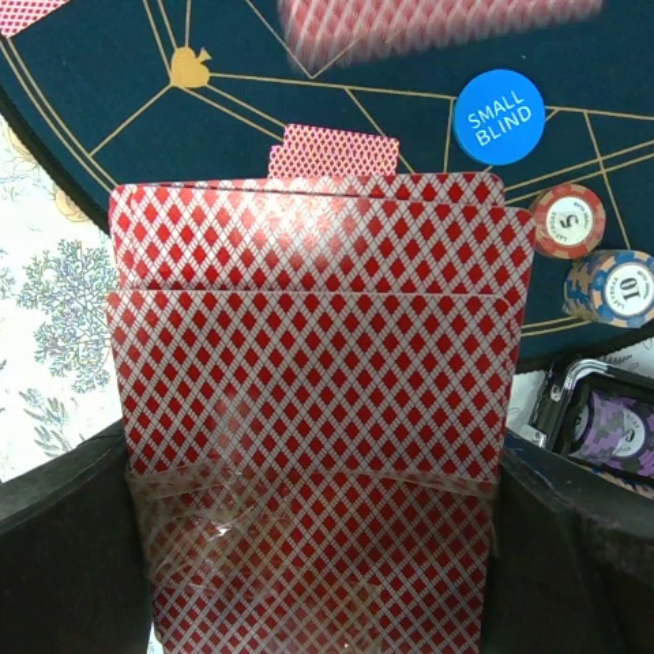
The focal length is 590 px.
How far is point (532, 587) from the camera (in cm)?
8.3
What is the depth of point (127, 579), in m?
0.10
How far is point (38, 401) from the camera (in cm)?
33.6
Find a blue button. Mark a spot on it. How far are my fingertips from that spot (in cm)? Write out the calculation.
Where the fingertips would meet: pixel (309, 406), depth ≈ 14.9 cm
Blue button: pixel (500, 112), depth ≈ 31.8 cm
Ahead = object depth - fingertip depth = 31.8 - 14.9 = 16.9 cm
Right of the fingertips ≈ 10.3 cm
Down from the fingertips ≈ -13.8 cm
Straight-line distance = √(ahead² + right² + down²) = √(16.9² + 10.3² + (-13.8)²) = 24.1 cm
